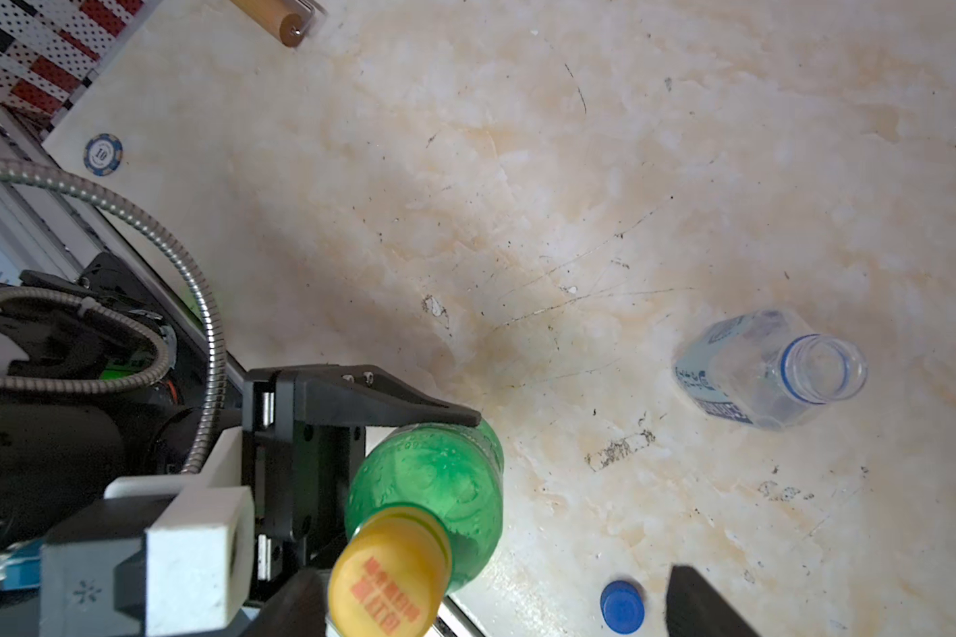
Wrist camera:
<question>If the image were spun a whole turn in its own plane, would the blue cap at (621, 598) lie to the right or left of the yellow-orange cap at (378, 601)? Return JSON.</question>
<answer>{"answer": "right"}</answer>
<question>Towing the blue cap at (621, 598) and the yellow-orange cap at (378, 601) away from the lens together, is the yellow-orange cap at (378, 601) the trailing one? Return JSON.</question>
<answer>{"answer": "yes"}</answer>
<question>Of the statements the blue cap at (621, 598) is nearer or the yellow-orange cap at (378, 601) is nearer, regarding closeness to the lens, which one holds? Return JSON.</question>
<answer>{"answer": "the yellow-orange cap is nearer"}</answer>
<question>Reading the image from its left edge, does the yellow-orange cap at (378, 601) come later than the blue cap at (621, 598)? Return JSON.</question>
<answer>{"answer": "no"}</answer>
